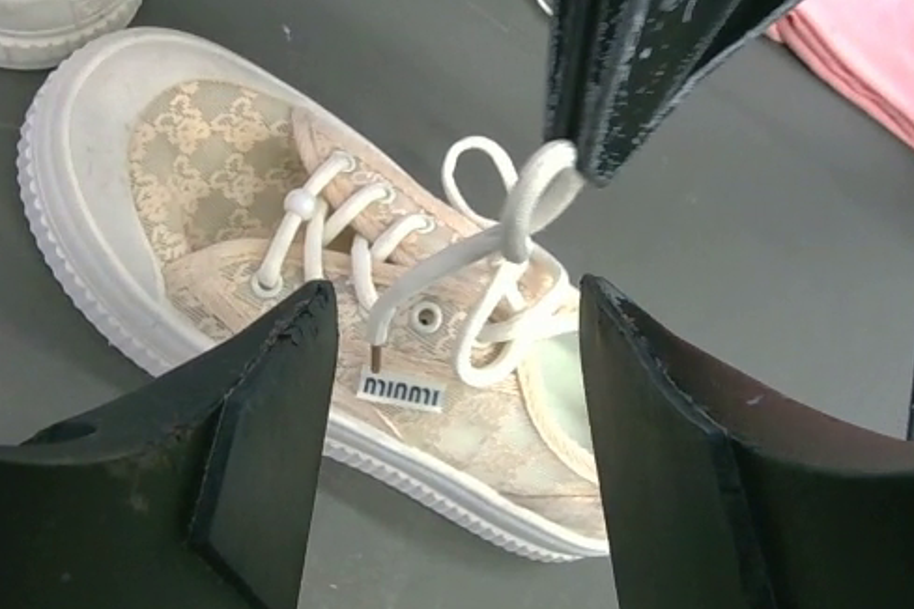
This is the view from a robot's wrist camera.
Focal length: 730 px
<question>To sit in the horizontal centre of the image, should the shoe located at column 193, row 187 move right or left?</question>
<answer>right</answer>
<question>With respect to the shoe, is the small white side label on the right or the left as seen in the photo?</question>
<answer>right</answer>
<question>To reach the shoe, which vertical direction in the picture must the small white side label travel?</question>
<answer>up</answer>
